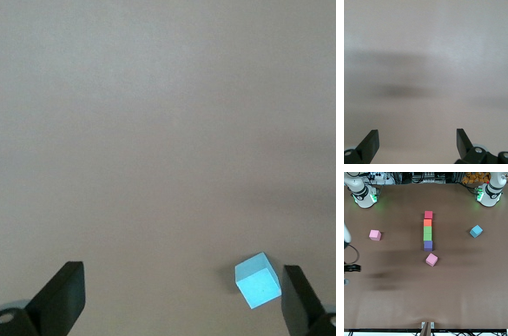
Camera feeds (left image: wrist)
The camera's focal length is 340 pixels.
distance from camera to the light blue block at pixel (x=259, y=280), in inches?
22.6
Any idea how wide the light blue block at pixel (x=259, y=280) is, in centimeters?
6.9
